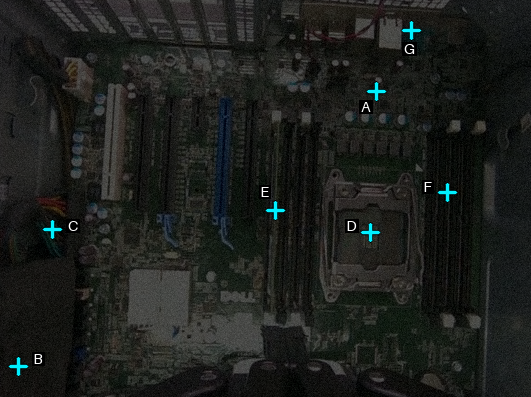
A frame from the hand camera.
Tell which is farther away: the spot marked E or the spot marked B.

spot marked E

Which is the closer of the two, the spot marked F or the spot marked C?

spot marked C

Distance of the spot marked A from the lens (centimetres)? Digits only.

28.9

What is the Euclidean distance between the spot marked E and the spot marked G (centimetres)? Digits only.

17.4

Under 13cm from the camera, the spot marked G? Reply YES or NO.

NO

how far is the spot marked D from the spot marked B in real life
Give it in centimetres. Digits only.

24.1

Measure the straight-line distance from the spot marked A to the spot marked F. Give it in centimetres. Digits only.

9.8

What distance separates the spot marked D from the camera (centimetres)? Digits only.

28.0

